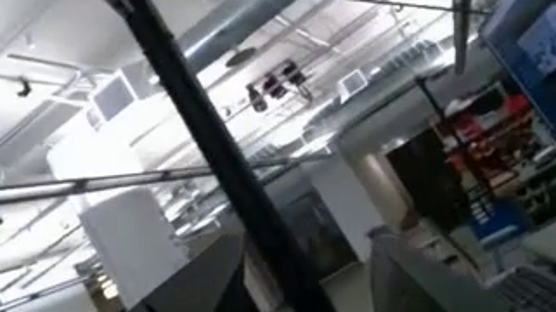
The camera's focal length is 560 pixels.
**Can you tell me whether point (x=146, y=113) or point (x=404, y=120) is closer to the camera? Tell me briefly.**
Looking at point (x=146, y=113) and point (x=404, y=120), the camera sits closer to point (x=146, y=113).

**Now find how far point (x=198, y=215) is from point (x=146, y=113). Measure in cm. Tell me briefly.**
The real-world distance between point (x=146, y=113) and point (x=198, y=215) is approximately 144 cm.

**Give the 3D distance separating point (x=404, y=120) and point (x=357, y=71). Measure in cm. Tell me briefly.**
The estimated distance from point (x=357, y=71) to point (x=404, y=120) is 64 cm.

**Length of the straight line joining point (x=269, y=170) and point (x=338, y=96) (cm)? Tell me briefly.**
Point (x=269, y=170) and point (x=338, y=96) sit about 96 cm from each other.

